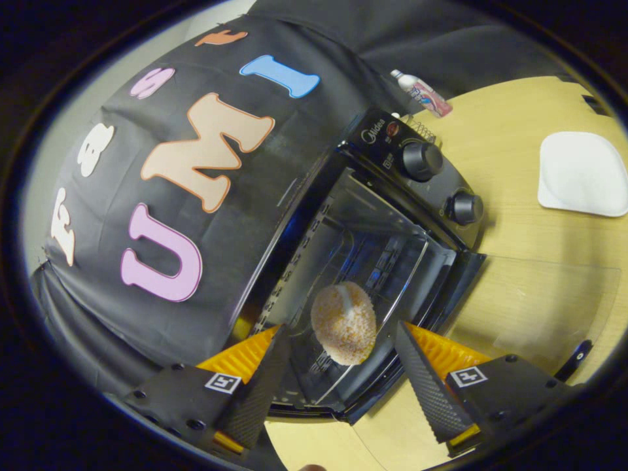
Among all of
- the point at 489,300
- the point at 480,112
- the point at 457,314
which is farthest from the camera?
the point at 480,112

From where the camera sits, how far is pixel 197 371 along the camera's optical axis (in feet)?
0.217

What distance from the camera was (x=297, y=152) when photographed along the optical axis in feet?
2.007

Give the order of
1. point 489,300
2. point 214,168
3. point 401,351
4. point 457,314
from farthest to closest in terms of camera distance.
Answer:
point 214,168, point 457,314, point 489,300, point 401,351

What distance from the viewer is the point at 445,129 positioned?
1.226ft

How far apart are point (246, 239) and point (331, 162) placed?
525mm

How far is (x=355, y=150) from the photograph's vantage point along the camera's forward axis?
13.4 cm

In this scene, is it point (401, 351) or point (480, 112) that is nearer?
point (401, 351)

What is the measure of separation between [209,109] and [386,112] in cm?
64.6

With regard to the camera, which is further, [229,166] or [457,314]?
[229,166]

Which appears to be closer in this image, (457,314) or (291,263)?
(291,263)

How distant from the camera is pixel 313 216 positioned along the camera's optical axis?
13.6cm

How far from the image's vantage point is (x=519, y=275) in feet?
0.435

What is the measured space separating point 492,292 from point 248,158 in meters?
0.649

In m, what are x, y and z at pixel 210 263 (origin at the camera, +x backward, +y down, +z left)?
(-0.595, 0.094, 0.316)

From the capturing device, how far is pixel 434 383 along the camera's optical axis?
56 mm

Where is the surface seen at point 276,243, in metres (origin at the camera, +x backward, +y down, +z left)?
(-0.131, 0.006, 0.023)

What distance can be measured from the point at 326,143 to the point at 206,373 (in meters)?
0.702

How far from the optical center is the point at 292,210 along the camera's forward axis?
13.2cm

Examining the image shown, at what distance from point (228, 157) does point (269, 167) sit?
0.425 ft

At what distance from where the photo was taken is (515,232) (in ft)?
0.516

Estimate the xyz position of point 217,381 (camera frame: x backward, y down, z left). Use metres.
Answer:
(-0.061, 0.067, 0.043)

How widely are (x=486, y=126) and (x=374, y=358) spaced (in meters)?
0.487
